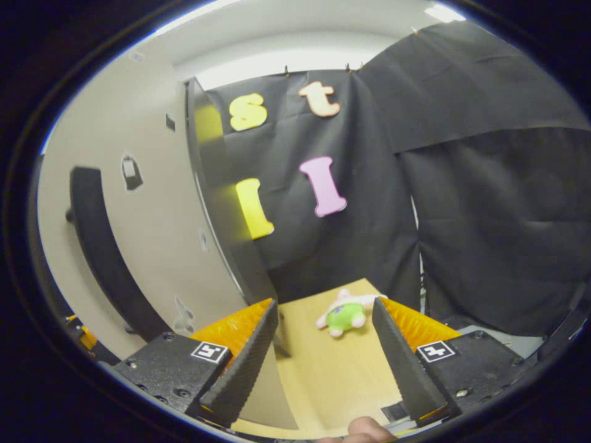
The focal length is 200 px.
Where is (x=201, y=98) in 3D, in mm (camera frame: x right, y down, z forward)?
(-268, -372, 386)

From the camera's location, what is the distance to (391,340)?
84 millimetres

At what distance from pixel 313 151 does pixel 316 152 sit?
1.5cm

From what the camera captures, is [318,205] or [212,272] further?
[318,205]

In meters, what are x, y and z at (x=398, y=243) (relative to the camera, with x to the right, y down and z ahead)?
(0.495, 0.120, 0.857)

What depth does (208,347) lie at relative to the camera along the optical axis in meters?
0.07

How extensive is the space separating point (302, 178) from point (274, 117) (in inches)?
14.52

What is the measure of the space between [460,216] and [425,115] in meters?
0.49

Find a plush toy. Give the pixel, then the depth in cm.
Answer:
(344,315), 52.1 cm

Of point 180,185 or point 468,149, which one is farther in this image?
point 468,149

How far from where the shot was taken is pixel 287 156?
2.669 feet

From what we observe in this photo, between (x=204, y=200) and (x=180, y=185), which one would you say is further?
(x=204, y=200)

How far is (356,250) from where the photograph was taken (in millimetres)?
865

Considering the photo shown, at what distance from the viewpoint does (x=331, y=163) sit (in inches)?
31.87

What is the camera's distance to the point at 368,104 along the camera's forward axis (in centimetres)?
75.3

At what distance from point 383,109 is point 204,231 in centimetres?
93.1

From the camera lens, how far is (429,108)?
0.51 meters

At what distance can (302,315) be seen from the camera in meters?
0.68
